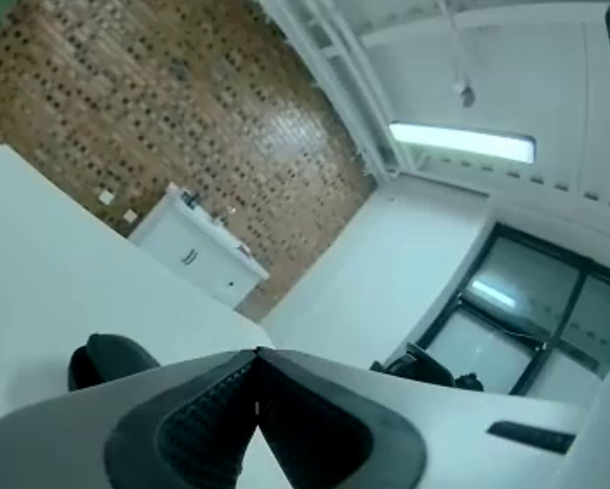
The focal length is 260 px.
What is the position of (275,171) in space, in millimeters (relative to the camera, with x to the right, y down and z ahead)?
(-253, -656, 2297)

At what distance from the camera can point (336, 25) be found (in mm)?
1703

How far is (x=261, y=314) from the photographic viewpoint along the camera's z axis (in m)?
2.862

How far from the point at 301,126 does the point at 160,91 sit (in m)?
1.250

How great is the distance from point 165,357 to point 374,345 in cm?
208.9

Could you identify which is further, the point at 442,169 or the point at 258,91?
the point at 442,169

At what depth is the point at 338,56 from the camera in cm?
209.4

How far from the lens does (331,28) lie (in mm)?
1693

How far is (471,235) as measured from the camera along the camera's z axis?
218.5 cm

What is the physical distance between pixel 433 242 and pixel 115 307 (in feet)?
8.241

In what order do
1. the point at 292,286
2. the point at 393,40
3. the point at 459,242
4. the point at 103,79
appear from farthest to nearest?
1. the point at 292,286
2. the point at 459,242
3. the point at 393,40
4. the point at 103,79

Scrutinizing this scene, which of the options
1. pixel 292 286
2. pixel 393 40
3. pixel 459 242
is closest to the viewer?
pixel 393 40

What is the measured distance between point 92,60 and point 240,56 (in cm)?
110.4

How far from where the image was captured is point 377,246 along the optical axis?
2.667 meters

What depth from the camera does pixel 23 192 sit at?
0.237 m

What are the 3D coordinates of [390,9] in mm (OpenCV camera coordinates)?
(708, -1674, 1517)

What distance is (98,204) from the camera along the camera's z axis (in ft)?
5.054

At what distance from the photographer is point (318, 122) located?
92.80 inches

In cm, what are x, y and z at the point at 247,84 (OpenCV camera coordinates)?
(-41.8, -127.9, 184.3)

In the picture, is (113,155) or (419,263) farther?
(419,263)

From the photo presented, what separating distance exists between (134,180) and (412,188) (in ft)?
8.846

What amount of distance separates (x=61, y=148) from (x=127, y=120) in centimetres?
51.8

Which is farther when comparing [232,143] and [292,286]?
[292,286]
